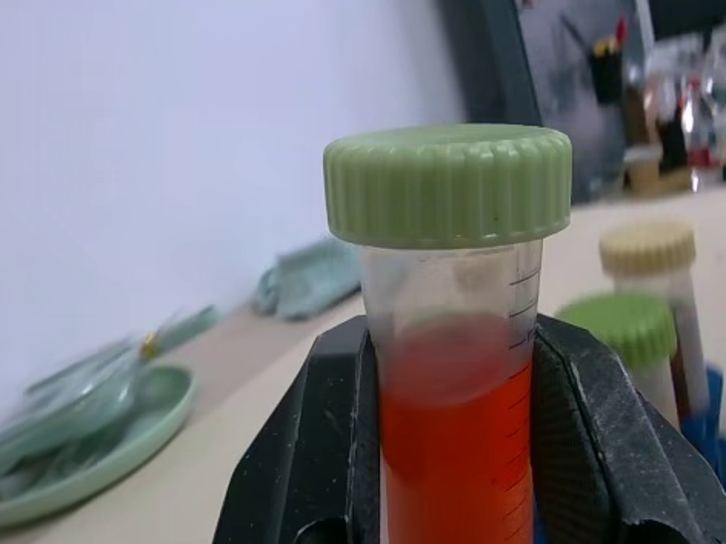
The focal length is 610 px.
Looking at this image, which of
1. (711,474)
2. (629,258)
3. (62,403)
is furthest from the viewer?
(62,403)

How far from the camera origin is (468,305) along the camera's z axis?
76mm

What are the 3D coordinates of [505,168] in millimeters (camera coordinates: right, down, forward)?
(16, -12, 68)

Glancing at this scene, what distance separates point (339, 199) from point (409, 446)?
0.120ft

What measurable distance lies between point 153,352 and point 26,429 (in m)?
0.098

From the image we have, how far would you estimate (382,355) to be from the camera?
85 mm

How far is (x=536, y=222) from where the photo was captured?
0.071m

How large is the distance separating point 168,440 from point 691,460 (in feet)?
1.464

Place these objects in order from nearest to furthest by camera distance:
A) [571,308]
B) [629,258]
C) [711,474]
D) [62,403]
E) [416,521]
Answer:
1. [711,474]
2. [416,521]
3. [571,308]
4. [629,258]
5. [62,403]

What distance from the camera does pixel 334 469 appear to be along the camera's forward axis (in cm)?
6.2

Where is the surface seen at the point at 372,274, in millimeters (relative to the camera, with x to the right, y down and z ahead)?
(1, 0, 82)

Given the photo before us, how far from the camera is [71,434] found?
0.431 metres

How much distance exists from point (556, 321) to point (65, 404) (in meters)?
0.421

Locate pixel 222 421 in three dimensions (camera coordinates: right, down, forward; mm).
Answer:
(-107, 115, 467)

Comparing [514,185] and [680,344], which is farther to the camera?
[680,344]

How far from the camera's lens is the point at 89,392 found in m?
0.436

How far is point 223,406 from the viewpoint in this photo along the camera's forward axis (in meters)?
0.494

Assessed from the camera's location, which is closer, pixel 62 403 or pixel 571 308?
pixel 571 308

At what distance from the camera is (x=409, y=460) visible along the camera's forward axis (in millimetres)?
87

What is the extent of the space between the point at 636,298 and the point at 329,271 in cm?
50.3

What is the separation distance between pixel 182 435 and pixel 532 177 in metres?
0.445

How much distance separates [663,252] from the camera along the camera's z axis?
8.48 inches

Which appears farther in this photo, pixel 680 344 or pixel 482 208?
pixel 680 344
